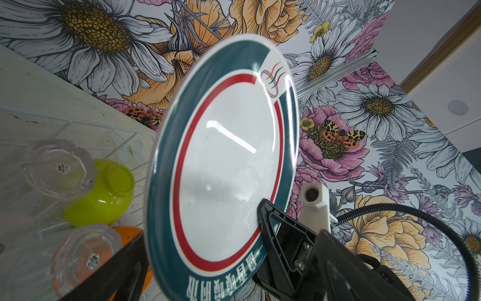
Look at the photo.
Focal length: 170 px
The lime-green bowl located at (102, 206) lies roughly twenty-five centimetres from the fingertips.
From the end effector fingertips to the plate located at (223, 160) it is five centimetres.
The dish rack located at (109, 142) lies to the gripper's left.
